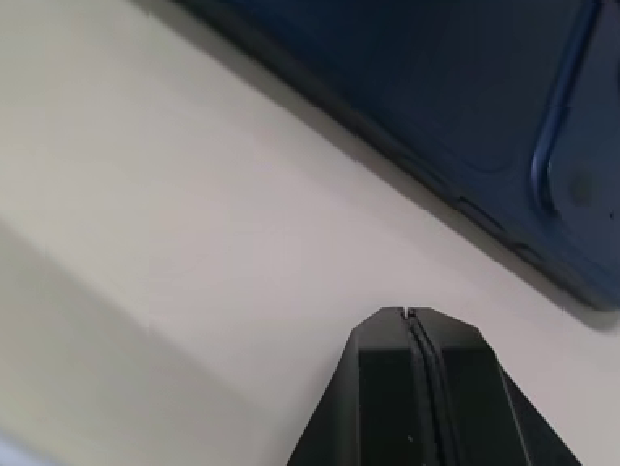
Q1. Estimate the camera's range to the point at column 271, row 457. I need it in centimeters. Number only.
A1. 8.8

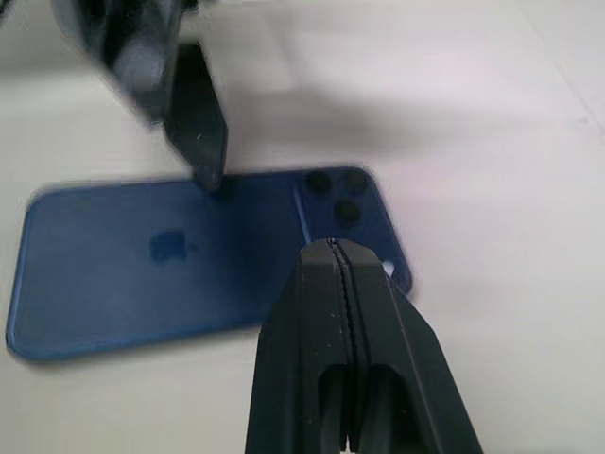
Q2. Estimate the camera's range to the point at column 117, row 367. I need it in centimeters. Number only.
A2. 13.5

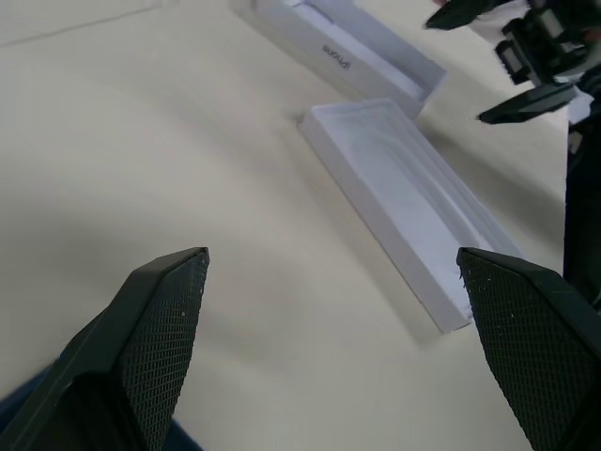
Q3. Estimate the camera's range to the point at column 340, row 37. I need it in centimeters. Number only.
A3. 36.2

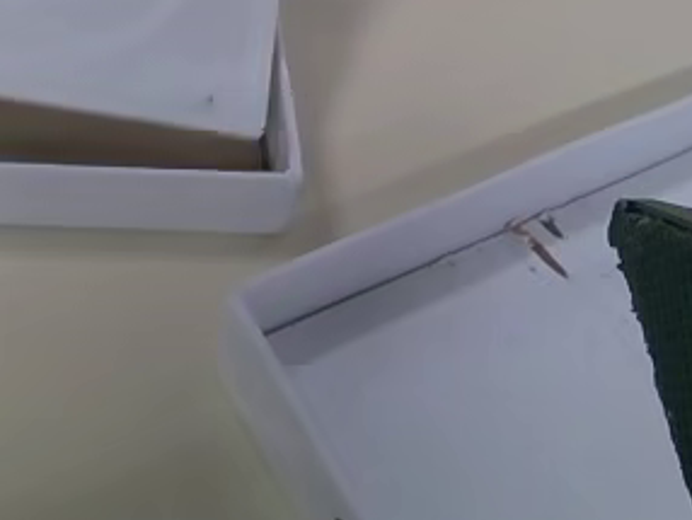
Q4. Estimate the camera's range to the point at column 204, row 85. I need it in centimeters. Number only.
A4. 19.9

